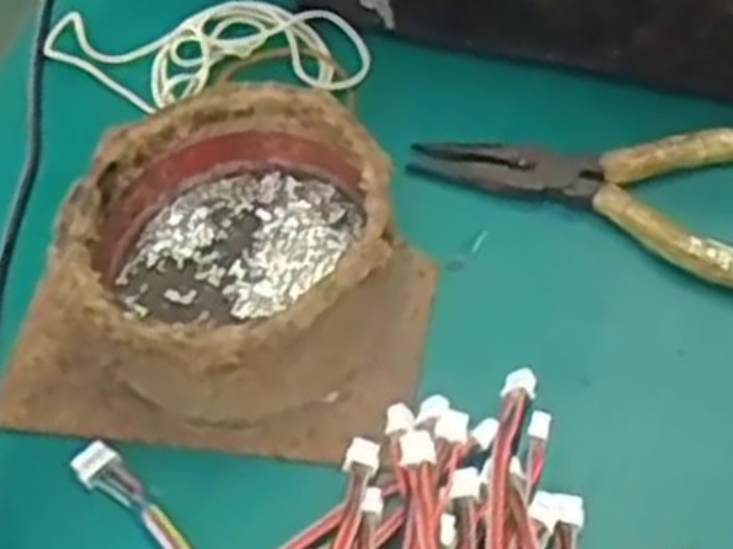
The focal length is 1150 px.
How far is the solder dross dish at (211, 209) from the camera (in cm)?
30.8
